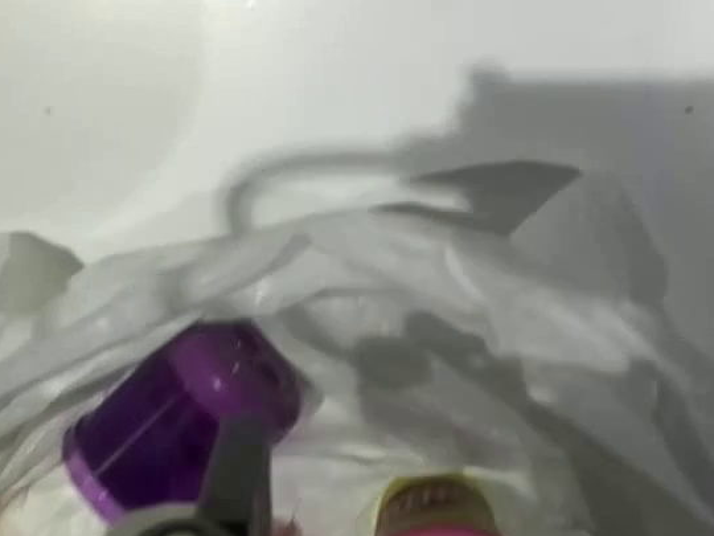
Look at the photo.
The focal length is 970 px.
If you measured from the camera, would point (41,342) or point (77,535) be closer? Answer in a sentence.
The closer one is point (41,342).

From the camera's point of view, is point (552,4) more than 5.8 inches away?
yes

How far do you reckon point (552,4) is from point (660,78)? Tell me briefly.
About 1.5 inches apart.

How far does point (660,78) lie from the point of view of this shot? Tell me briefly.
11.2 inches.

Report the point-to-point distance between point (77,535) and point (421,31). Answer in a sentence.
I'd say 7.7 inches.

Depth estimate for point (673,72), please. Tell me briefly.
11.1 inches or so.

